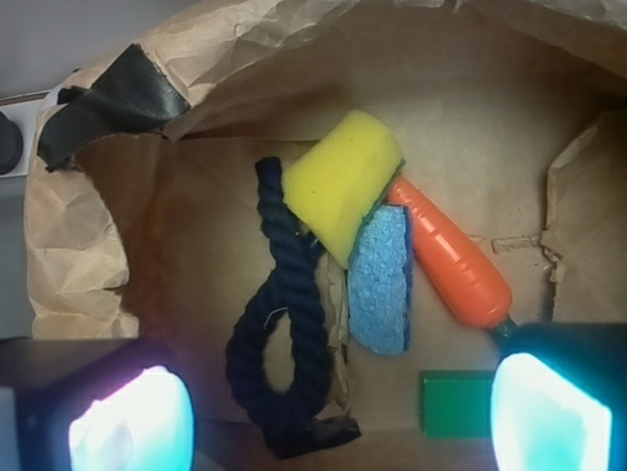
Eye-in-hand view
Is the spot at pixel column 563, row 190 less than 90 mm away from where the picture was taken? no
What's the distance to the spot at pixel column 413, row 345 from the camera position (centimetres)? 20.9 cm
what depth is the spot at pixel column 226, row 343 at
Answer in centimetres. 21.6 cm
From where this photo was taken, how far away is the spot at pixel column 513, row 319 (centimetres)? 20.5 cm
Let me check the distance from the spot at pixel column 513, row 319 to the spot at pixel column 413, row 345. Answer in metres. 0.053 m
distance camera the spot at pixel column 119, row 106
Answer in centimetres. 10.2 cm
